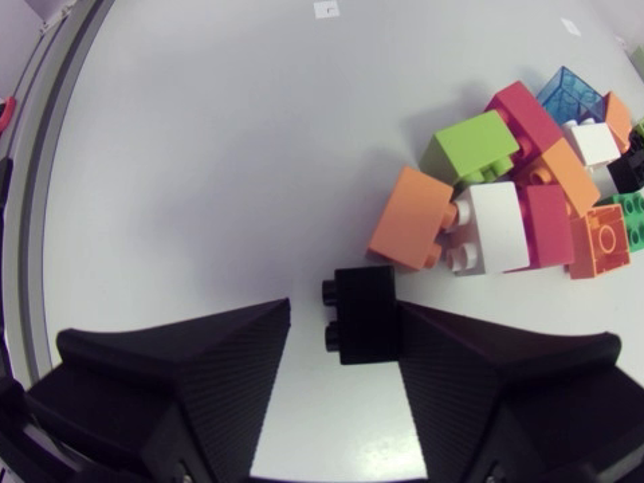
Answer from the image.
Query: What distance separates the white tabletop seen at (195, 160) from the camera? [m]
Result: 0.140m
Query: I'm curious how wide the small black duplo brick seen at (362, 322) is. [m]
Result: 0.020m
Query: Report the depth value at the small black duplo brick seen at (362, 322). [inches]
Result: 3.7in
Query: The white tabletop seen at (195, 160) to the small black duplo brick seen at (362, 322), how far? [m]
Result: 0.114m
